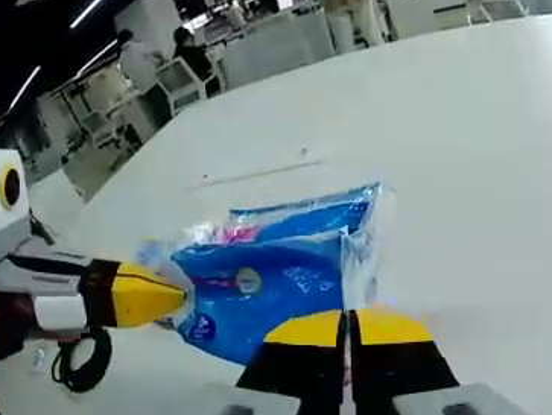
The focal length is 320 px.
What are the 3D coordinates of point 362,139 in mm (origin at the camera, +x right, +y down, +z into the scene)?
(126, -100, 448)

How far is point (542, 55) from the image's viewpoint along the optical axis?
1.324 feet

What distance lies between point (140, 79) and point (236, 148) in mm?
3144

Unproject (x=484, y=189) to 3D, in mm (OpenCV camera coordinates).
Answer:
(204, -13, 269)

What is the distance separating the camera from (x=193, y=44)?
110.85 inches

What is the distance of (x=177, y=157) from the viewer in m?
0.764

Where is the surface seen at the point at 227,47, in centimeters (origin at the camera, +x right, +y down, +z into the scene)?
(-21.5, -61.8, 115.3)

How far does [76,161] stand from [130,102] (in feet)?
5.750

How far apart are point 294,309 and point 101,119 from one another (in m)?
5.060

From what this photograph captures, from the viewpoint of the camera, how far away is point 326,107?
0.606 meters

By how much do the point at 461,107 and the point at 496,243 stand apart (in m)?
0.268

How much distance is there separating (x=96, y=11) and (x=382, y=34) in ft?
15.842

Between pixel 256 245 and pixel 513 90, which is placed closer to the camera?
pixel 256 245

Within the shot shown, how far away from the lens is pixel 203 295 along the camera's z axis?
193 mm

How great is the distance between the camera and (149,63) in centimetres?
304.0

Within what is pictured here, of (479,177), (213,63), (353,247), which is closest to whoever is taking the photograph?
(353,247)

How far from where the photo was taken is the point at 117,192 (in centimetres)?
77.4

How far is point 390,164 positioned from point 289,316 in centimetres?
27.5

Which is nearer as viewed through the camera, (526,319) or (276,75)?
(526,319)

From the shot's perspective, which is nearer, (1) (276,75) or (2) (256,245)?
(2) (256,245)

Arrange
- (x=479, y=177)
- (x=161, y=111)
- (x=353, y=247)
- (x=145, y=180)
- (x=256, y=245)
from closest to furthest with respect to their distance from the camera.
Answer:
(x=353, y=247)
(x=256, y=245)
(x=479, y=177)
(x=145, y=180)
(x=161, y=111)

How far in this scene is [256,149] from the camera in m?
0.579

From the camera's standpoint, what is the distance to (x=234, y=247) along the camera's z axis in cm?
18.3
